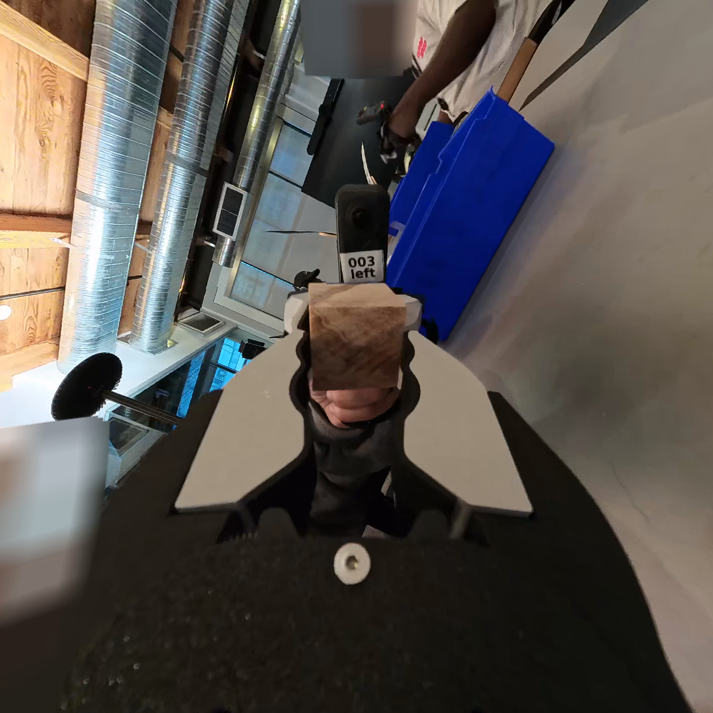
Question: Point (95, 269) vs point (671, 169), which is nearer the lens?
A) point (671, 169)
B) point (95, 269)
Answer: A)

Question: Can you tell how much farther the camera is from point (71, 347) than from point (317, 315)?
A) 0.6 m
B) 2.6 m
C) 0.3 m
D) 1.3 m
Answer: B)

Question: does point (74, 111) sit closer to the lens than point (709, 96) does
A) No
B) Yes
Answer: A)

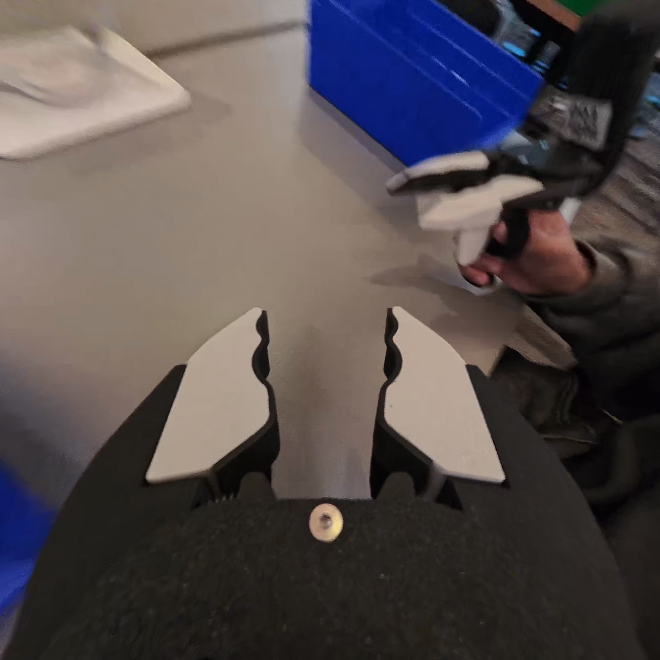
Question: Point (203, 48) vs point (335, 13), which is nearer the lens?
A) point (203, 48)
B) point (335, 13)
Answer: B)

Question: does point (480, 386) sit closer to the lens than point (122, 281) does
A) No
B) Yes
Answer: B)

